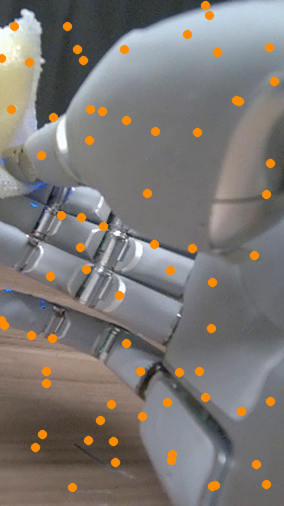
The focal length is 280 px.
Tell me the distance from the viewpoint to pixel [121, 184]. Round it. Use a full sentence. From the viewpoint of this photo, pixel [121, 184] is 7 centimeters away.
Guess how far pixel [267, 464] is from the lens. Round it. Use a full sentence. Pixel [267, 464] is at a depth of 5 centimeters.
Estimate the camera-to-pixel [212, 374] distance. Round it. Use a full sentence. Seen from the camera, pixel [212, 374] lies at a depth of 6 centimeters.
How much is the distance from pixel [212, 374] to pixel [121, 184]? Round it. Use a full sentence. The distance of pixel [212, 374] from pixel [121, 184] is about 5 centimeters.
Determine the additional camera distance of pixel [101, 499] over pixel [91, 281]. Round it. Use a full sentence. The depth gap between pixel [91, 281] and the farther pixel [101, 499] is 4 centimeters.
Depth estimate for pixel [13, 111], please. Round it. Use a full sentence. Measured from the camera, pixel [13, 111] is 10 centimeters away.
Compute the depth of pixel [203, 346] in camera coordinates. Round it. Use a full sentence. From where the picture was taken, pixel [203, 346] is about 7 centimeters away.
